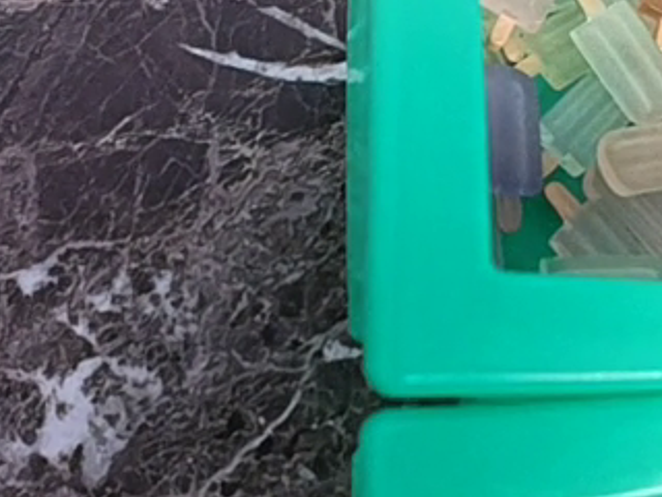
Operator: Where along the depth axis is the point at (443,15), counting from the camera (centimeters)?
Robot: 6.5 centimeters
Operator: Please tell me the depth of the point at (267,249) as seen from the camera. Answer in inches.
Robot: 6.5 inches
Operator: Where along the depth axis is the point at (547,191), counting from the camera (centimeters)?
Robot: 14.4 centimeters
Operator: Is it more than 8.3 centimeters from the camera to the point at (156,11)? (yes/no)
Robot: yes
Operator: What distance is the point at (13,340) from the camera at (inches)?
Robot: 6.2 inches
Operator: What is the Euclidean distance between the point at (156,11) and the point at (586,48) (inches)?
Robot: 4.3 inches
